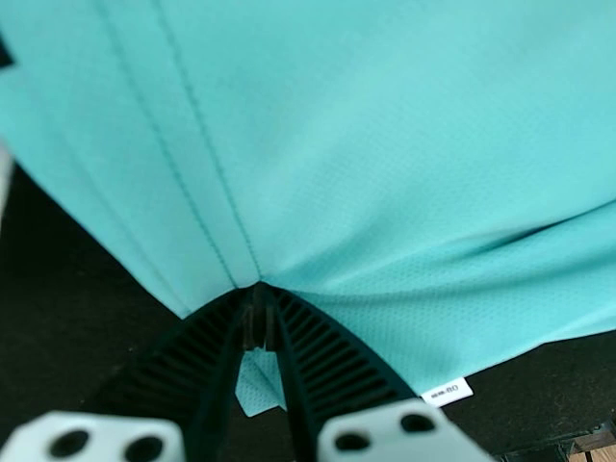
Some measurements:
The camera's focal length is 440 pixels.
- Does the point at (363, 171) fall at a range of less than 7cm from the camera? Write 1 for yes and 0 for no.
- 0
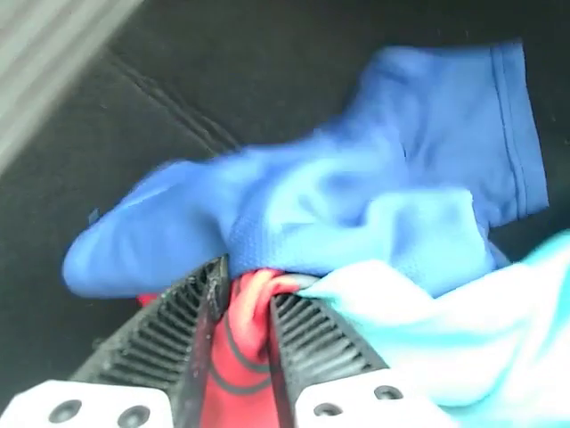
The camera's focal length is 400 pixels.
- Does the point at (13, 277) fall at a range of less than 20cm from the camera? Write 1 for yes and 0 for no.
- 0
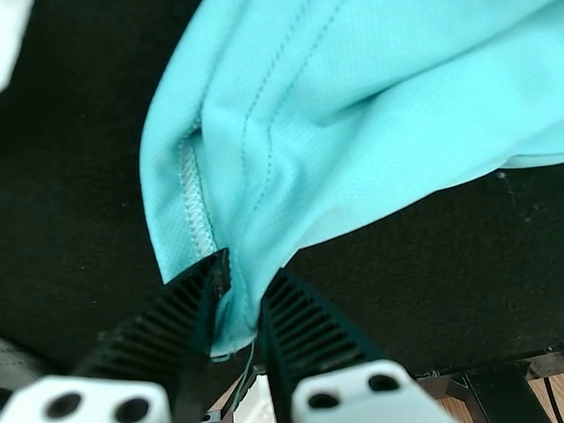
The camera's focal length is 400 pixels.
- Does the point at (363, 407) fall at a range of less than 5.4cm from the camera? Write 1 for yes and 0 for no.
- 0
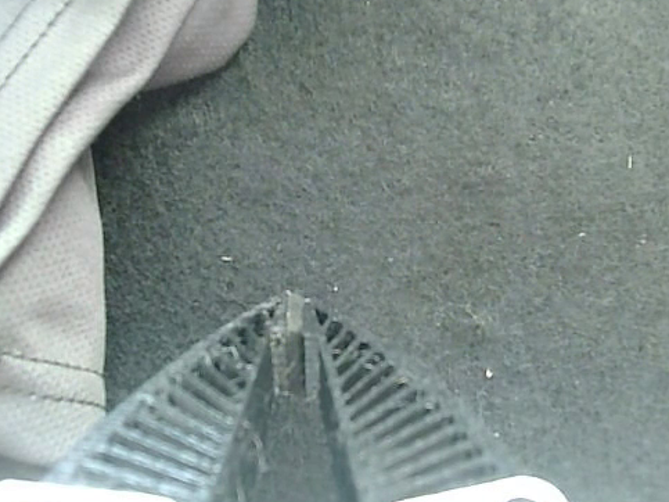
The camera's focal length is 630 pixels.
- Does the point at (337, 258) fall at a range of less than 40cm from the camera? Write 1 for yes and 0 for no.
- 1
